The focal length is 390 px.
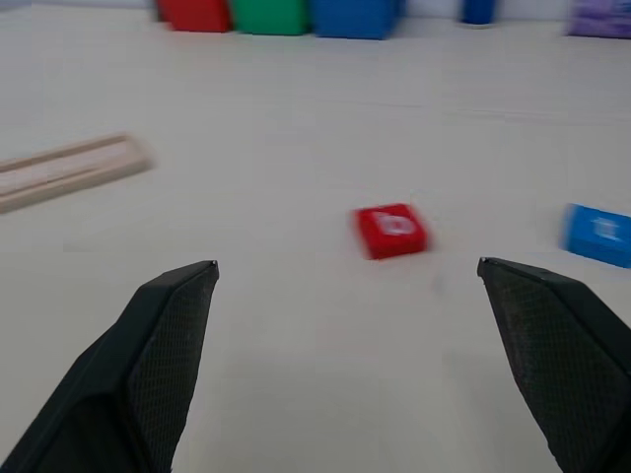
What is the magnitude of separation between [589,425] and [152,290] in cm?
8.0

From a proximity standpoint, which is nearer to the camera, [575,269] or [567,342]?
[567,342]

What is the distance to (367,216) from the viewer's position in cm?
21.3

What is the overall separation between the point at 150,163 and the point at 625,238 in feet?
0.997

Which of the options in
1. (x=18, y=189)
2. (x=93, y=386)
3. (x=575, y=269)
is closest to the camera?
(x=93, y=386)

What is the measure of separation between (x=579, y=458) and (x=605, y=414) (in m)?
0.012

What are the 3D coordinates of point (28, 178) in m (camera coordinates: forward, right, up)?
(0.271, -0.198, 0.041)

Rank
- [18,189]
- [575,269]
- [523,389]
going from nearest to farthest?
1. [523,389]
2. [575,269]
3. [18,189]

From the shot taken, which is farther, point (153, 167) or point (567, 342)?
point (153, 167)

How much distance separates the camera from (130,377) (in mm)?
58

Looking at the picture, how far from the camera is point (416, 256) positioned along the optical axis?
0.679 ft

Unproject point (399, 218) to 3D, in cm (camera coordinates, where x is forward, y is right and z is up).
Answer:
(21.3, 4.9, 1.0)

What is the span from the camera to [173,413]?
71 millimetres

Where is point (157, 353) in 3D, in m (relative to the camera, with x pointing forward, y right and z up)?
(0.065, -0.026, -0.020)

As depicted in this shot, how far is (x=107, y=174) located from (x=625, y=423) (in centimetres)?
29.7

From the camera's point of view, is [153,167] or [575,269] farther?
[153,167]

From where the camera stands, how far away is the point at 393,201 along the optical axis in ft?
0.806

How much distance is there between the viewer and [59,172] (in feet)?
0.907

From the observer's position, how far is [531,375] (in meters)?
0.080

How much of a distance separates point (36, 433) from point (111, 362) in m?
0.013

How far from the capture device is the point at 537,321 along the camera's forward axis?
78 mm

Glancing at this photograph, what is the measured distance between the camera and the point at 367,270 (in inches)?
7.84

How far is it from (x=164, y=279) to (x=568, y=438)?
8.3cm
